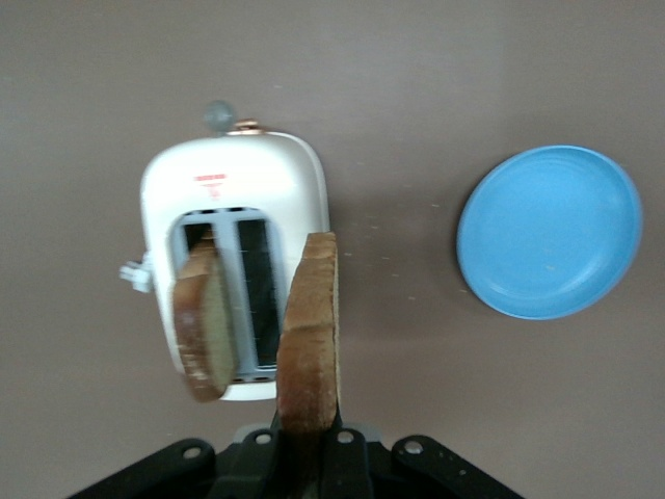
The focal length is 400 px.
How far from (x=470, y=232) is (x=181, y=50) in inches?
14.46

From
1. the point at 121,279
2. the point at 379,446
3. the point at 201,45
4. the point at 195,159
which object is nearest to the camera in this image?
the point at 379,446

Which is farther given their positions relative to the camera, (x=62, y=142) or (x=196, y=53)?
(x=62, y=142)

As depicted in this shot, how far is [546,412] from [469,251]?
26.2cm

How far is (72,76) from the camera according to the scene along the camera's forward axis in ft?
1.392

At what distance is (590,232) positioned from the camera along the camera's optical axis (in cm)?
46.0

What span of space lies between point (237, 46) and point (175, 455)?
0.413 metres

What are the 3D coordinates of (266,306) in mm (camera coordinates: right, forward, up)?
(-59, 345, -45)

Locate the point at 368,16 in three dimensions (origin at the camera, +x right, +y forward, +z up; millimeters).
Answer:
(33, 405, 241)

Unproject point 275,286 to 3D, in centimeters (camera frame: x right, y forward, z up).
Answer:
(-4.8, 32.5, -2.6)

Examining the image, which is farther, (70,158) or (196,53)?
(70,158)

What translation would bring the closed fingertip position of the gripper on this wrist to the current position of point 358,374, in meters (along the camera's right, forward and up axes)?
(0.040, 0.359, -0.095)

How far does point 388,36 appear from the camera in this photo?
1.347ft

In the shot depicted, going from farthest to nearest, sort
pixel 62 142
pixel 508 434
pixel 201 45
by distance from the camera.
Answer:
pixel 508 434
pixel 62 142
pixel 201 45

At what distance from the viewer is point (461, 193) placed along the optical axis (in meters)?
0.455

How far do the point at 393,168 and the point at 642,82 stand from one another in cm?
27.3

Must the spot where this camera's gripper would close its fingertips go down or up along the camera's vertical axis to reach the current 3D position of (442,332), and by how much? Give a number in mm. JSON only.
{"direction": "down", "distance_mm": 36}

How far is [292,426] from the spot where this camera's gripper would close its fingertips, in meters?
0.048

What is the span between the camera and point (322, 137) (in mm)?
439

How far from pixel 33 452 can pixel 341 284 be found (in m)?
0.505

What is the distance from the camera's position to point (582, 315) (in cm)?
49.5

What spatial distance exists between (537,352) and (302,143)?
389 millimetres

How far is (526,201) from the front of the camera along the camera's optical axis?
0.451 meters

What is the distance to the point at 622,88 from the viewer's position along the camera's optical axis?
0.421m

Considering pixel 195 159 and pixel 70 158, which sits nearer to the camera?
pixel 195 159

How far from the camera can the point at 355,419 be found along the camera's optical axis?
1.782 feet

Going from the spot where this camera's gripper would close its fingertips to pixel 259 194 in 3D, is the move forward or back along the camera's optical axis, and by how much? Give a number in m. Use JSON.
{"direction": "forward", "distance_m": 0.132}
